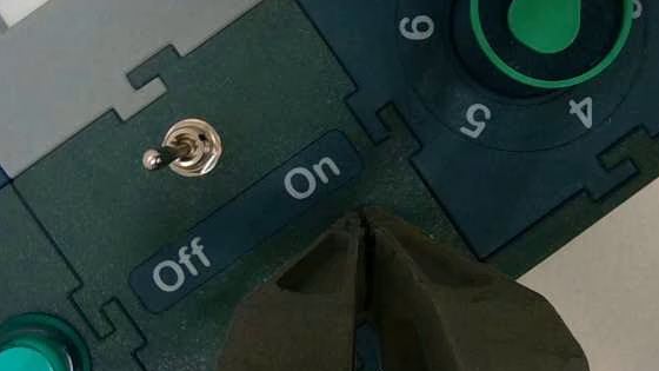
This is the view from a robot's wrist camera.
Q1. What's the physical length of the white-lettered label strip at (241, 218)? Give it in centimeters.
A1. 7.7 cm or so.

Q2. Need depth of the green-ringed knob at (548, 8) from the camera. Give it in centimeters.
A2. 12.8 cm, roughly.

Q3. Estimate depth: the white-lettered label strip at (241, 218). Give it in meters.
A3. Somewhere near 0.150 m.

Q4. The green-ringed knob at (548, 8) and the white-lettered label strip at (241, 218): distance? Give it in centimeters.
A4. My estimate is 10.1 cm.

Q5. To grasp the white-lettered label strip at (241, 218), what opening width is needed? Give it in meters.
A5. Maybe 0.015 m.

